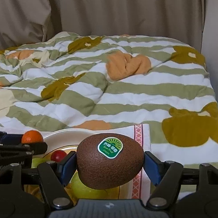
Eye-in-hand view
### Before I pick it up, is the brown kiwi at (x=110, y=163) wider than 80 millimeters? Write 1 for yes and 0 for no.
0

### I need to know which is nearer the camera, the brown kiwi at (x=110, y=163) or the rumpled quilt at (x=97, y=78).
the brown kiwi

